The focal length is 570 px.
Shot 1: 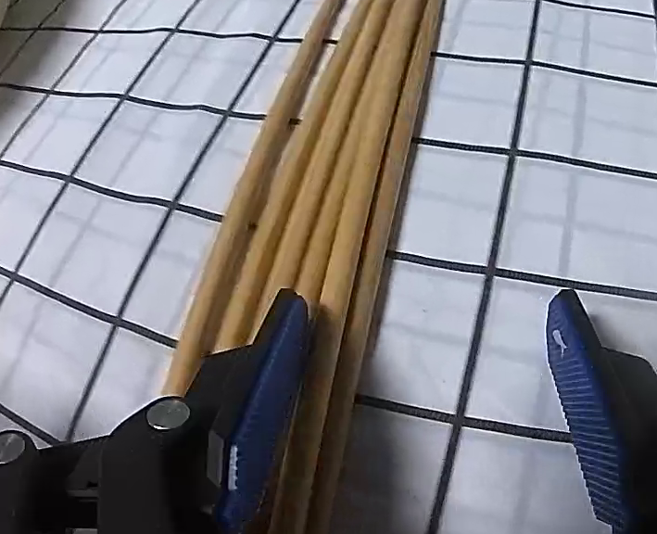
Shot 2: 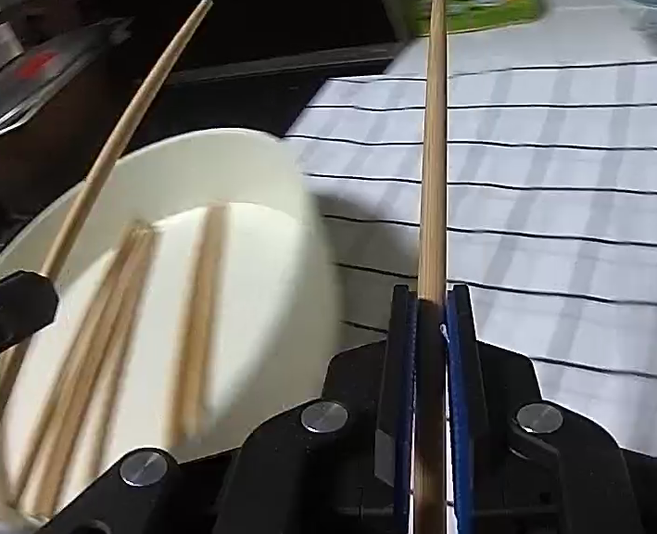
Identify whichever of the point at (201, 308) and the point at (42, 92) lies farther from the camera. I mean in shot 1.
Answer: The point at (42, 92).
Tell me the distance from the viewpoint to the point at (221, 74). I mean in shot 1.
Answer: Approx. 7.7 in.
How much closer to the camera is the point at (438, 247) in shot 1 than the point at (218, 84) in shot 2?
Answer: 21.6 in.
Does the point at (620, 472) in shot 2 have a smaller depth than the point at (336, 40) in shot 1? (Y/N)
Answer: Y.
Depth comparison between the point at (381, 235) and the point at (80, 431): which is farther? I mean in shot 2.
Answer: The point at (381, 235).
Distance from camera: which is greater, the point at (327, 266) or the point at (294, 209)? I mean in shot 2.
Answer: The point at (294, 209).
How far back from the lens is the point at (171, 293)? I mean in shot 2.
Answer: Approx. 14.3 in.
